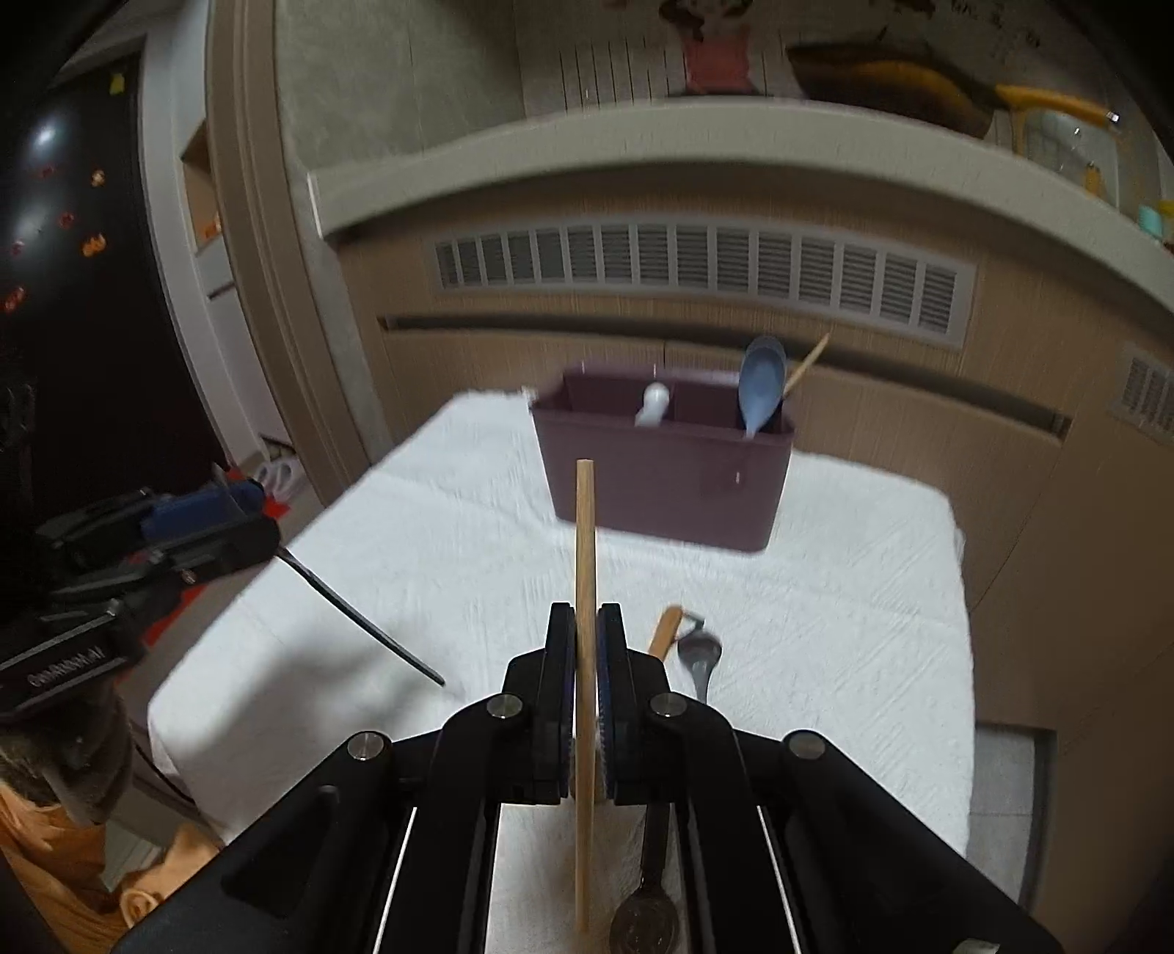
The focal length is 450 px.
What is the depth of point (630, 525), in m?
0.349
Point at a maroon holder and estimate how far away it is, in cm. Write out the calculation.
Location: (690, 478)
Edge pixels: (535, 428), (786, 469)
Apparent span = sqrt((786 - 535)**2 + (469 - 428)**2) = 254 px
Real span ~ 17.7 cm
Distance = focal length * real span / apparent span = 450 * 17.7 / 254 = 31.4 cm
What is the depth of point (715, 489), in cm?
29.7
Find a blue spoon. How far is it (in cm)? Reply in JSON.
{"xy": [764, 362], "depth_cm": 29.7}
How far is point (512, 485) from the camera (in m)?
0.421
